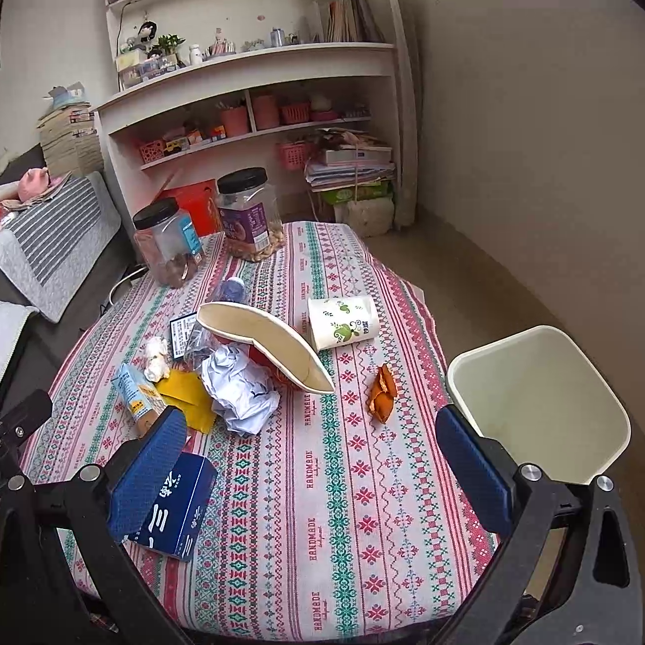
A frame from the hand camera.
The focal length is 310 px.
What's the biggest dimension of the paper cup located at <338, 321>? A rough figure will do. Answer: 8 centimetres
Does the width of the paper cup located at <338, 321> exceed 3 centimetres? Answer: yes
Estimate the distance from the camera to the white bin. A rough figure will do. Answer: 42 centimetres
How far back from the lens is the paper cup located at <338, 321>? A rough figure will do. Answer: 36 centimetres
